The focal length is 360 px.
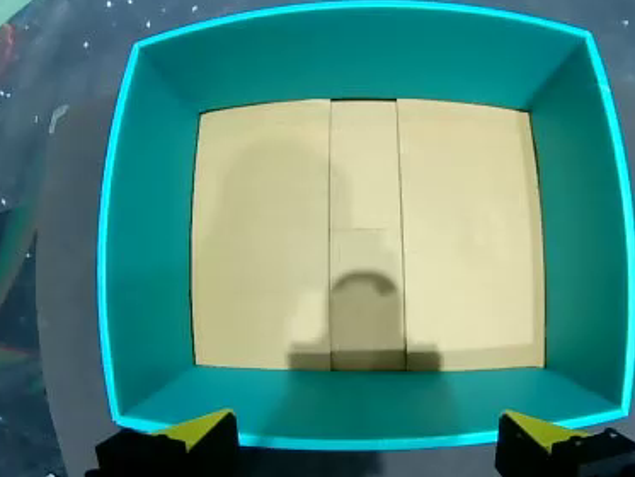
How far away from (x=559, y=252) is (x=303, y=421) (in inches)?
10.37

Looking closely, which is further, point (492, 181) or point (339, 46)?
point (492, 181)

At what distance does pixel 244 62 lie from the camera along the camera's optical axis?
0.944ft

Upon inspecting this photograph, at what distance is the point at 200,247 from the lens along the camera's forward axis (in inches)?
14.04

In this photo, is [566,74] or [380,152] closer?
[566,74]

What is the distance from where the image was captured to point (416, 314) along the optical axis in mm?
317

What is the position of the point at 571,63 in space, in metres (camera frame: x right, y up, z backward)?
(0.201, 0.159, -0.223)

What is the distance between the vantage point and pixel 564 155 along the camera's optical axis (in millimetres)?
260

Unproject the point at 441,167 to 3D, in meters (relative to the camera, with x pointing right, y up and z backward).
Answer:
(0.117, 0.071, -0.330)

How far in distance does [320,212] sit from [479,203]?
15.2 centimetres

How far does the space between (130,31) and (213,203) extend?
34.0 centimetres

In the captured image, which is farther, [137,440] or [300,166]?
[300,166]

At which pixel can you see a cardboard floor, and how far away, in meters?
(363, 229), 0.334 meters

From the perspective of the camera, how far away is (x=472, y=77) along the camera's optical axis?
289mm

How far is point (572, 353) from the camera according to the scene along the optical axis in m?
0.241

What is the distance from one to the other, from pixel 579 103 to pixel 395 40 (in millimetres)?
158

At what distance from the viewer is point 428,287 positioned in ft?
1.045

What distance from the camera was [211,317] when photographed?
1.138ft
